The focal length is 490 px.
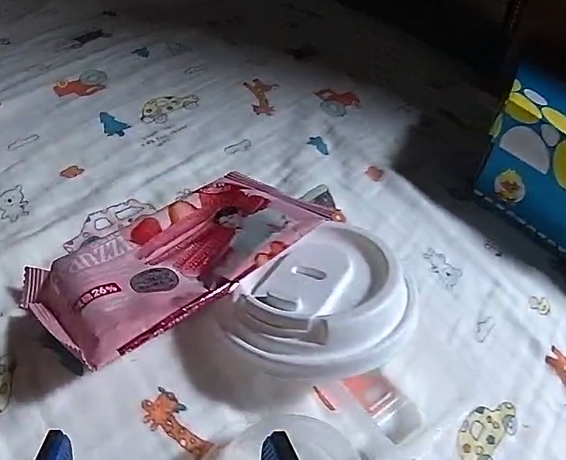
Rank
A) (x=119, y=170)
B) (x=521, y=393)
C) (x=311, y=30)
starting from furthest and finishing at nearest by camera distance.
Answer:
1. (x=311, y=30)
2. (x=119, y=170)
3. (x=521, y=393)

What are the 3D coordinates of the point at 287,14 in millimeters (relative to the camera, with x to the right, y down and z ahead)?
(16, -240, 512)

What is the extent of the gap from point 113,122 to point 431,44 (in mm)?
406

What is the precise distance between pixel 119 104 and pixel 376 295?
0.761ft

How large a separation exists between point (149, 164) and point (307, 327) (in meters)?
0.158

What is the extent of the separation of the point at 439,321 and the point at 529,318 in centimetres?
6.9

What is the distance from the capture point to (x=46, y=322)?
0.559ft

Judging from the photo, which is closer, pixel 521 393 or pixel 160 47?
pixel 521 393

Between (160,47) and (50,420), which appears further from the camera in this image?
(160,47)

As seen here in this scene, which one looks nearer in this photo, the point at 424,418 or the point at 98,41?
the point at 424,418

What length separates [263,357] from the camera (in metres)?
0.178

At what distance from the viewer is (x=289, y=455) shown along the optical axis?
10.4 centimetres

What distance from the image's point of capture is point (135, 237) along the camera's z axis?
213 millimetres

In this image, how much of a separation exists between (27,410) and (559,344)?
11.33 inches

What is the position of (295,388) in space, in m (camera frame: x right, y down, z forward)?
(0.007, 0.067, 0.202)

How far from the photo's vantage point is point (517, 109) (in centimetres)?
27.4

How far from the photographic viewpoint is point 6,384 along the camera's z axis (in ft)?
0.559

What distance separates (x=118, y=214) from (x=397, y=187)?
178mm

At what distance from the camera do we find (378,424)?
20.0cm

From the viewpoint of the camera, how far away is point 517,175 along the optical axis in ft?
0.991

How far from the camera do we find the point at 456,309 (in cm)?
25.7

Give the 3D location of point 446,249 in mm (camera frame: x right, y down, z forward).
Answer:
(101, 8, 289)

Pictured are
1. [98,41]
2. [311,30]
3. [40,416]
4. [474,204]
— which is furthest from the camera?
[311,30]
